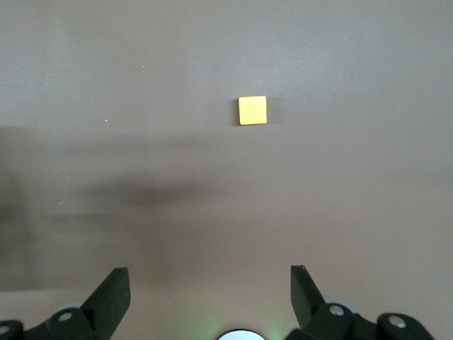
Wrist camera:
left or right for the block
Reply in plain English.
The block? right.
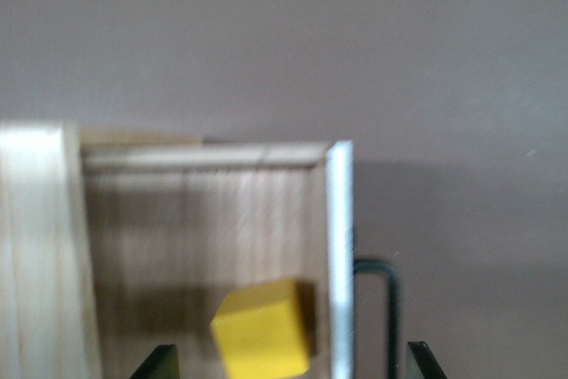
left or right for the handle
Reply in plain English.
The handle? right.
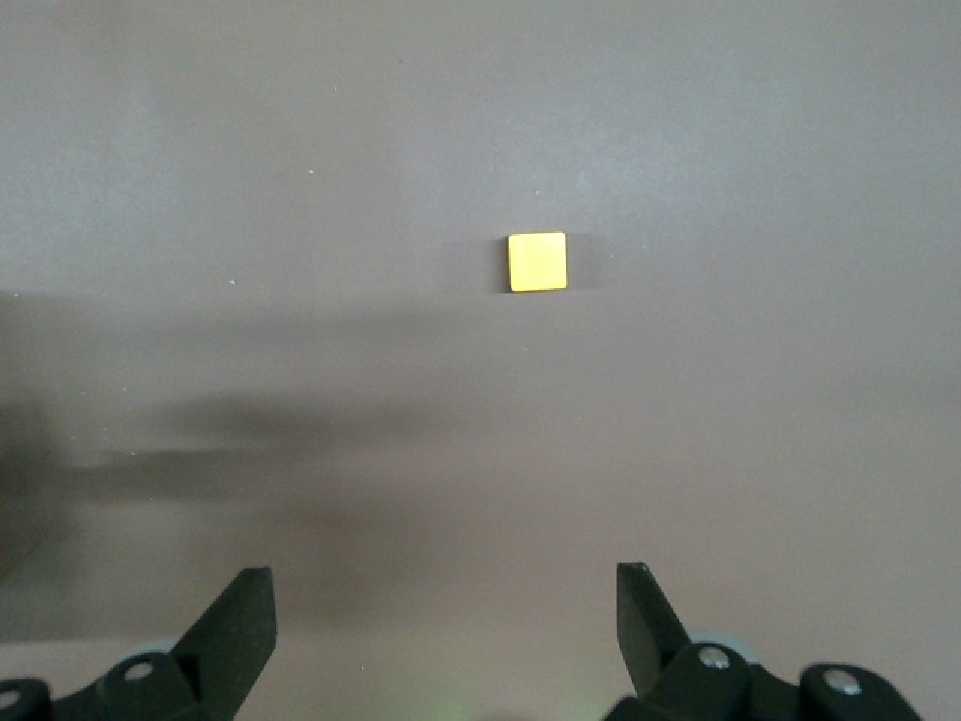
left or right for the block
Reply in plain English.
The block? right.
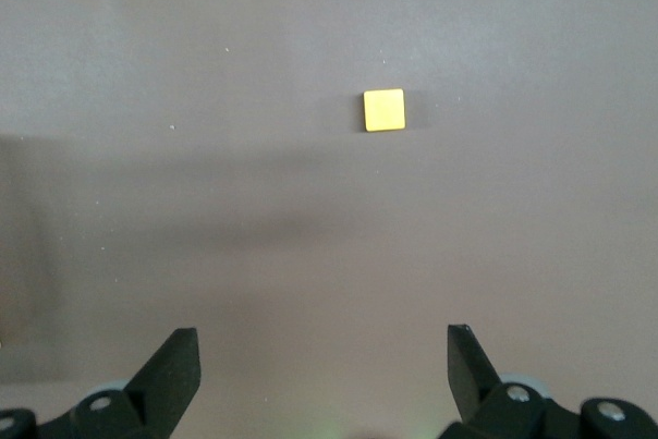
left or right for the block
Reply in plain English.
The block? right.
